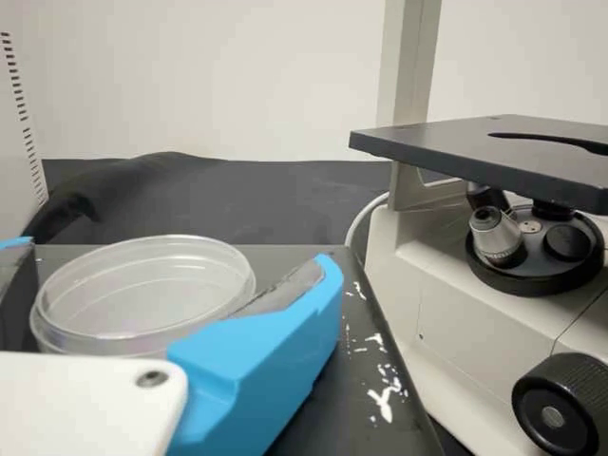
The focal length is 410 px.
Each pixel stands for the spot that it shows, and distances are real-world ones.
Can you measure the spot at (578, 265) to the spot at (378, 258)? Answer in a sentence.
They're about 152 millimeters apart.
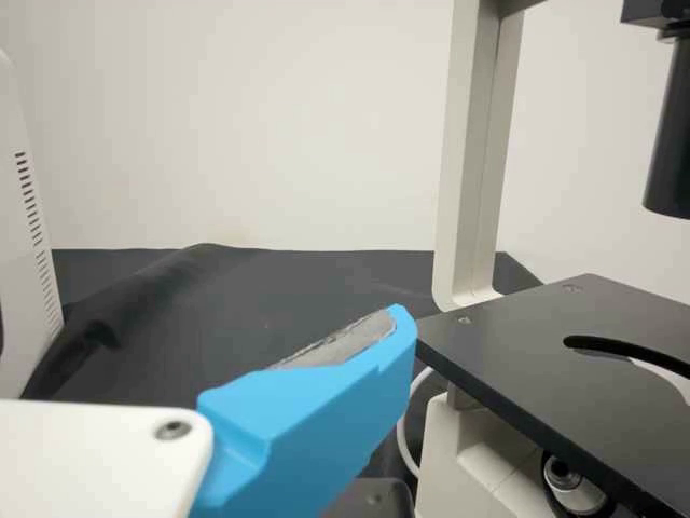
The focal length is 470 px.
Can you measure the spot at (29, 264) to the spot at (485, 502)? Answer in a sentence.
They're about 594 millimeters apart.
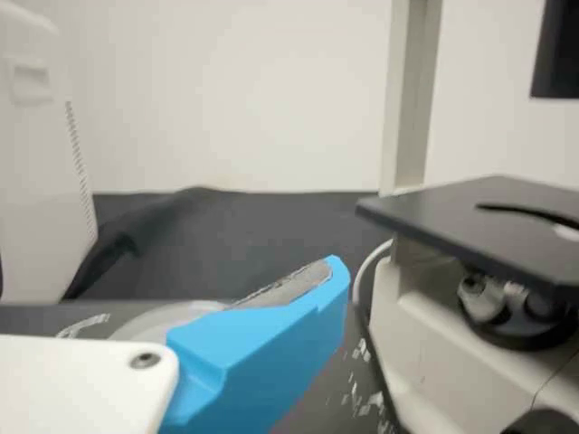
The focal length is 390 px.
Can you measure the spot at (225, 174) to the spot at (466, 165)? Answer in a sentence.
They're about 696 millimeters apart.
